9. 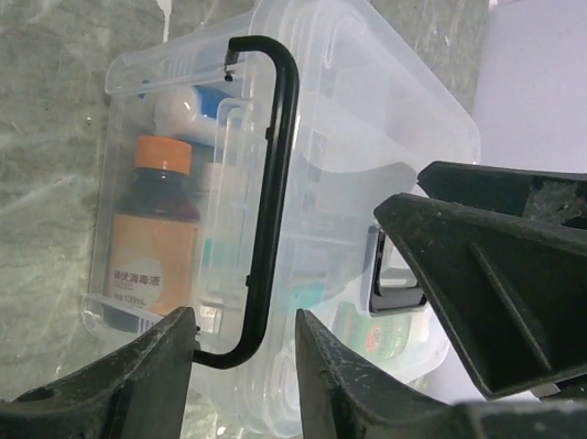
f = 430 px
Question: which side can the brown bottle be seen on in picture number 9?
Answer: left

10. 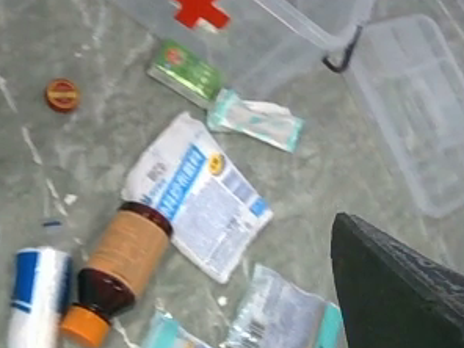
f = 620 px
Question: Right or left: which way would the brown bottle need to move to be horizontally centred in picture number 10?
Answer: right

